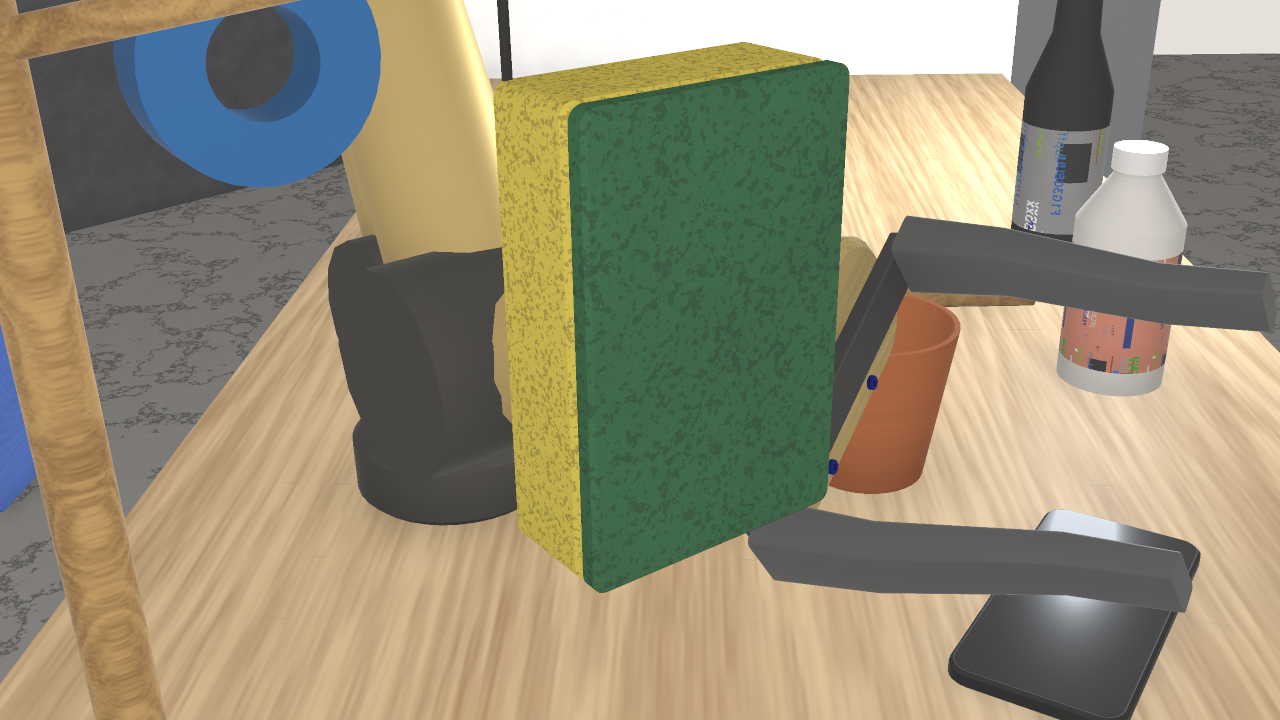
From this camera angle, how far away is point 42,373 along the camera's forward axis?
28.1 centimetres

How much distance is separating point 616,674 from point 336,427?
288 millimetres

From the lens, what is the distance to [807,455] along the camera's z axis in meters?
0.307

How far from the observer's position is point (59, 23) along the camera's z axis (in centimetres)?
25.4

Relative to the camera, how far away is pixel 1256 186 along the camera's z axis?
3.515 m

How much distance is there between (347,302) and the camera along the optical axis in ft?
1.614

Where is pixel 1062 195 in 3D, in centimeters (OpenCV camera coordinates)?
(29.9, -11.6, 92.4)

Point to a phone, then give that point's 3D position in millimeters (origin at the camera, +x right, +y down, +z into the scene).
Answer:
(1069, 639), at (183, 119, 558)

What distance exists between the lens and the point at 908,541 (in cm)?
34.7

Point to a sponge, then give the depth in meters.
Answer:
[670, 298], 0.265 meters

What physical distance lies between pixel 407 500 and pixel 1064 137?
20.90 inches

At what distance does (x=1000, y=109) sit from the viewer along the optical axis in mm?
1435

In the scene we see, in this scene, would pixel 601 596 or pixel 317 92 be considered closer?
pixel 317 92

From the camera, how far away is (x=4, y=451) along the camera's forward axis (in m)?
2.069

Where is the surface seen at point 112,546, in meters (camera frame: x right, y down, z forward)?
(-0.123, 0.043, 0.304)

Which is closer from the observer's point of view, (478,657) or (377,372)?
(377,372)

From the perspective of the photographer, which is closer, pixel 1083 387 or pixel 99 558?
pixel 99 558

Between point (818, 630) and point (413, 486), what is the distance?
0.703 ft

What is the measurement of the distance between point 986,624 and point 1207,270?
0.251m
